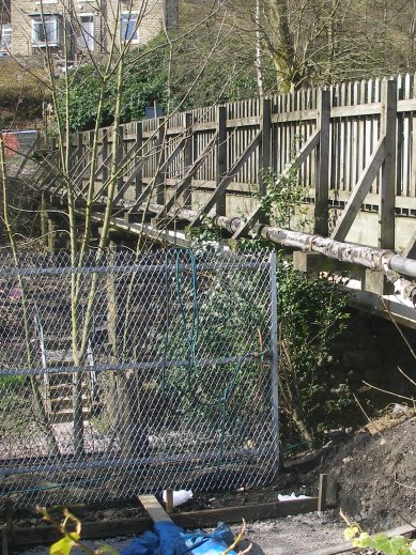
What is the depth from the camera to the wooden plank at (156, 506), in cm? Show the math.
Edges: (138, 495), (171, 521)
Real size across the view ≈ 36.6 cm
Size in the image = √((171 - 138)² + (521 - 495)²) = 42 px
Focal length ≈ 920 px
Depth = focal length × real size / size in the image = 920 × 36.6 / 42 = 801.7 cm
